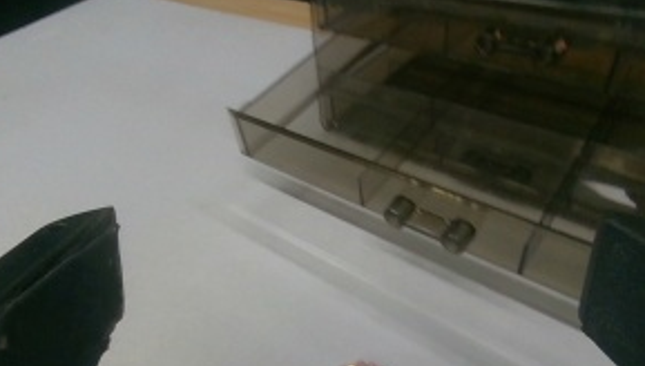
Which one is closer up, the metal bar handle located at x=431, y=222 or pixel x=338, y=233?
The metal bar handle located at x=431, y=222, by the look of it.

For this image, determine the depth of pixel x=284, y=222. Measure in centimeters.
It's 27 cm away.

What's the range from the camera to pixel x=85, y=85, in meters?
0.41 m or so.

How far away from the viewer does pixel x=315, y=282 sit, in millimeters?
The camera is 231 mm from pixel x=315, y=282.

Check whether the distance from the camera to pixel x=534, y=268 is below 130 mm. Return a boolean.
False

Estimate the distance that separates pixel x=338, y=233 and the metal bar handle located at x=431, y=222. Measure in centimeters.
Around 7 cm, point to point.

